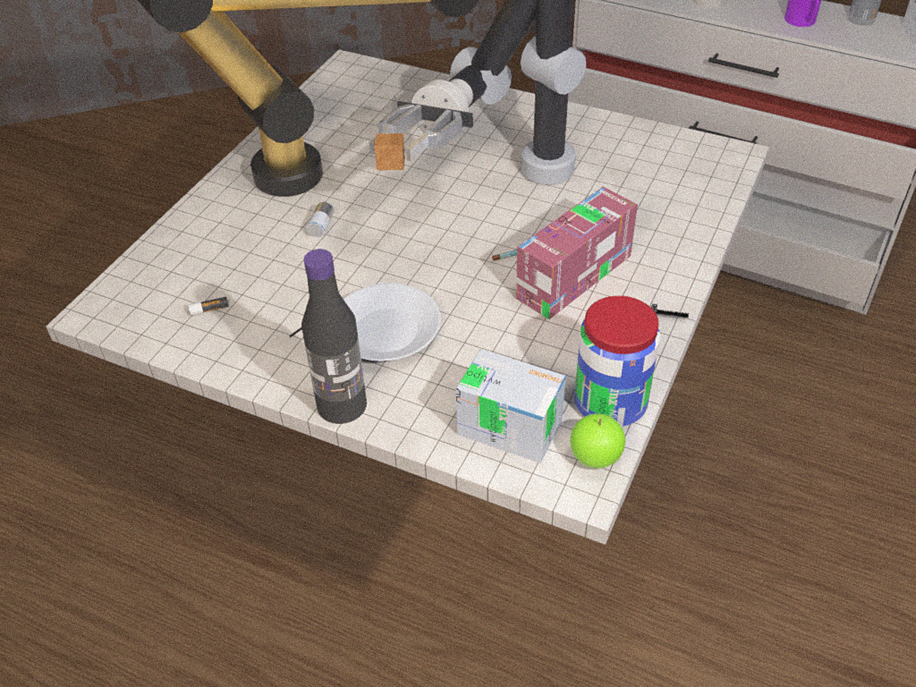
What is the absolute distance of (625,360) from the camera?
3.473 ft

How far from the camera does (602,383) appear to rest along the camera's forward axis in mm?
1092

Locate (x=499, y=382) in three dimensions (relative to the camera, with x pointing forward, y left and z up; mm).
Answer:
(1090, -46, -43)

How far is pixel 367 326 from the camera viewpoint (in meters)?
1.265

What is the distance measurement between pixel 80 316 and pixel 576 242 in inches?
25.81

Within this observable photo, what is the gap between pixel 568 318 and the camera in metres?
1.274

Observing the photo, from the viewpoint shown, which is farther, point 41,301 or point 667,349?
point 41,301

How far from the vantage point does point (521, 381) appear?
109.0 centimetres

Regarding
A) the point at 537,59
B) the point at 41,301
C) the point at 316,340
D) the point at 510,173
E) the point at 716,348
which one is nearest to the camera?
the point at 316,340

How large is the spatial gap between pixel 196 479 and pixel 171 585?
0.274 metres

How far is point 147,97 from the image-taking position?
3.405 m

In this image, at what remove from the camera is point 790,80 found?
2.267m

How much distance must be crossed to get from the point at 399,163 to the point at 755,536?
4.317 ft

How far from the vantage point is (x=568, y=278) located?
49.34 inches

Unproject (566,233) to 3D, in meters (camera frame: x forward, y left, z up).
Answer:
(1.251, -0.138, 0.139)

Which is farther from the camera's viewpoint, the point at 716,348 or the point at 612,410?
the point at 716,348

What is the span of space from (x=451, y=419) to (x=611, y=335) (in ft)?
0.733
